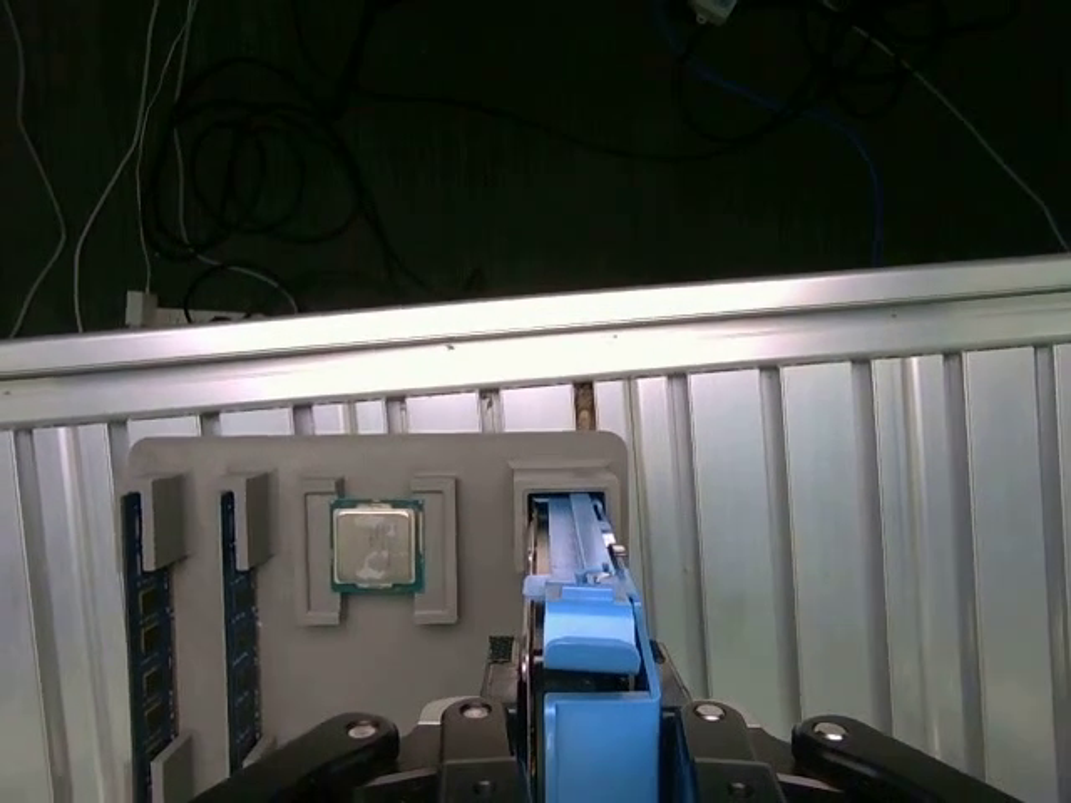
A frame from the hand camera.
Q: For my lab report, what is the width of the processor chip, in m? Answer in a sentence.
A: Measured across, the processor chip comes to 0.035 meters.
